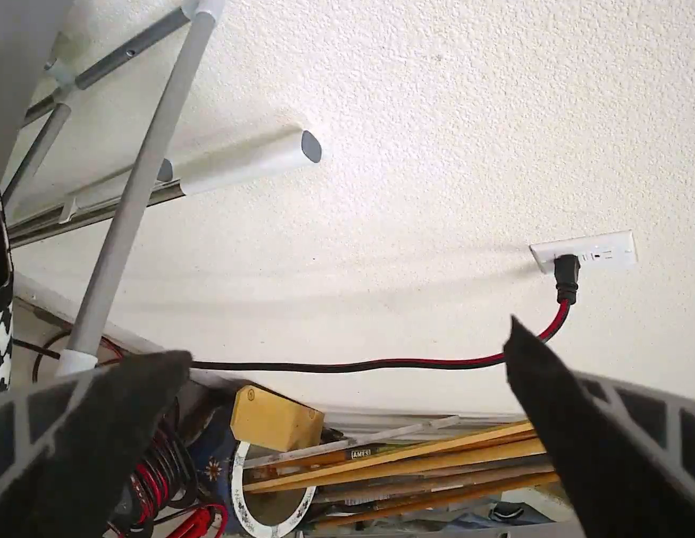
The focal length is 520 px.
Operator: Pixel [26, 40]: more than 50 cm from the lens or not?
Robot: No
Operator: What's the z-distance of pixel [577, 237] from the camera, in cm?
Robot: ~56.6 cm
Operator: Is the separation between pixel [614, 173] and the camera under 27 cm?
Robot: No
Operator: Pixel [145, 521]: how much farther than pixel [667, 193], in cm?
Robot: ~64.9 cm
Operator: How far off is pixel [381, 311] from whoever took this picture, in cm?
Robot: ~82.5 cm
